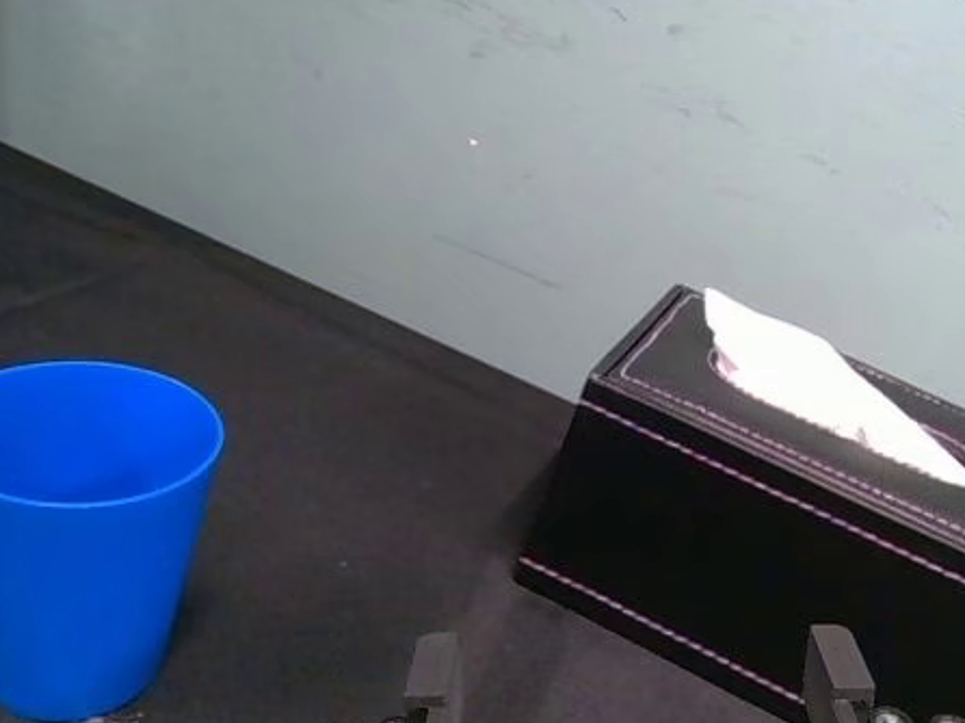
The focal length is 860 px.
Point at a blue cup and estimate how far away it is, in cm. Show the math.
Position in the image: (74, 466)
Opposite edges: (57, 363), (137, 693)
Apparent span = sqrt((137 - 57)^2 + (693 - 363)^2) = 340 px
Real span ≈ 9.4 cm
Distance = focal length * real span / apparent span = 860 * 9.4 / 340 = 23.8 cm
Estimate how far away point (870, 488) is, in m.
0.283
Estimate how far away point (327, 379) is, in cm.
41.2
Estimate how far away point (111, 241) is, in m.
0.459
